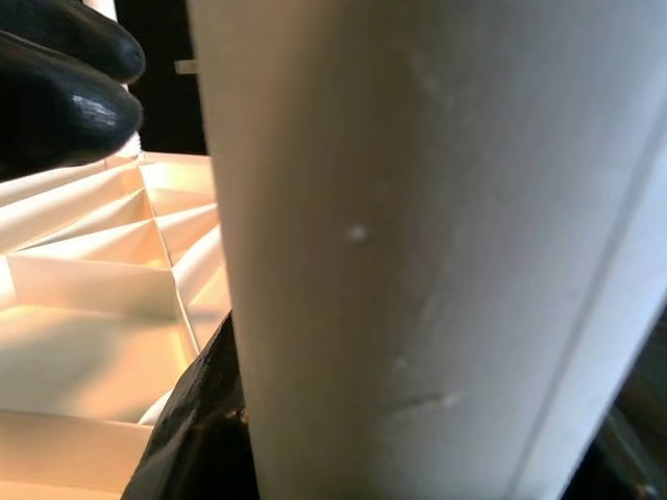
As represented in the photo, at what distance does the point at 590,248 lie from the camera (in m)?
0.046

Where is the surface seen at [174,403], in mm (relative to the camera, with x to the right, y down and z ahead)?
(-24, 23, 63)

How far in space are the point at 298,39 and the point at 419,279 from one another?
1.08 inches

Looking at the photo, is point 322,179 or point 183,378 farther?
point 183,378

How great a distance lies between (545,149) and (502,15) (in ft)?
0.043

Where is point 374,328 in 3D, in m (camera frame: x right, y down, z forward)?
(0.005, 0.010, 0.050)

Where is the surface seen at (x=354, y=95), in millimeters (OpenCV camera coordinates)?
(2, -15, 41)

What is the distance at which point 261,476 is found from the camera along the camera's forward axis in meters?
0.062

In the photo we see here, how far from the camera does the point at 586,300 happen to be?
0.161 feet

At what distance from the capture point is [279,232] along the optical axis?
4.9 centimetres

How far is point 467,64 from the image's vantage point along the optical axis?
38 mm

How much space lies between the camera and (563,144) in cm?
4.1

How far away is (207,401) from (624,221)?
58 millimetres

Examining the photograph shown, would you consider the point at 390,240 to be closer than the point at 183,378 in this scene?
Yes

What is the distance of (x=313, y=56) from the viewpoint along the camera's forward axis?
0.040 m

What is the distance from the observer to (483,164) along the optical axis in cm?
4.1

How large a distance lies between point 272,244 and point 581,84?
3.6 centimetres

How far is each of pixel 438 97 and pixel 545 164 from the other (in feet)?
0.041

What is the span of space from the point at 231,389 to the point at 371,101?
0.045m

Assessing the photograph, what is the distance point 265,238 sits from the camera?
0.167 feet

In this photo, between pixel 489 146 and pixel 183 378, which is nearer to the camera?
pixel 489 146
